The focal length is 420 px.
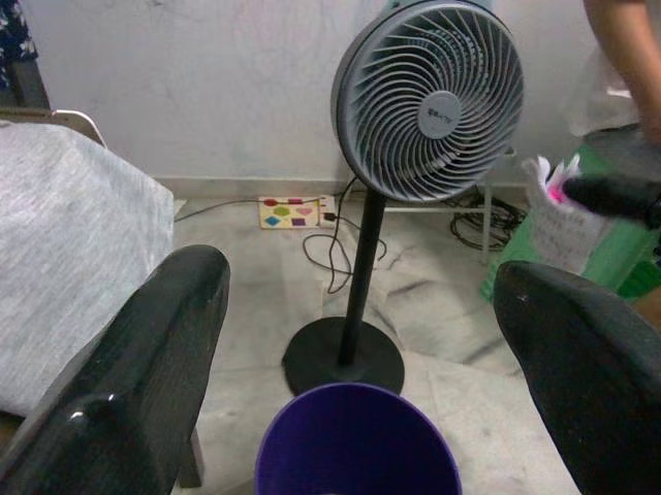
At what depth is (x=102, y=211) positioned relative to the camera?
25.8 centimetres

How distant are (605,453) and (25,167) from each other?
28.3cm

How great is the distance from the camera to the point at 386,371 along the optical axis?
980 mm

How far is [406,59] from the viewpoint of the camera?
50.9cm

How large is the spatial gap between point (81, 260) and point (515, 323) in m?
0.229

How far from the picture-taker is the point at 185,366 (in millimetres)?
72

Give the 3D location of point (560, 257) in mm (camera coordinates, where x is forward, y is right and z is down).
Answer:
(355, 191, 7)

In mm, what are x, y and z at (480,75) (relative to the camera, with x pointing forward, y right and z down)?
(540, 189, -223)

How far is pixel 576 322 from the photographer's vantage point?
0.234 ft

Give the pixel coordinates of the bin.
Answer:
(356, 443)

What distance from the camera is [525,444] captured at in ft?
2.986

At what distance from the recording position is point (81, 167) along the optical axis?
259mm

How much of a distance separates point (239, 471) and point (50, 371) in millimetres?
703

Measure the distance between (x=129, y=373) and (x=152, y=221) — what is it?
0.280m

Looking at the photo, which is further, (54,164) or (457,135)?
(457,135)

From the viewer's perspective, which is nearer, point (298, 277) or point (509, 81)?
point (509, 81)

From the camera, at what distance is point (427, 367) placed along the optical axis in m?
1.031
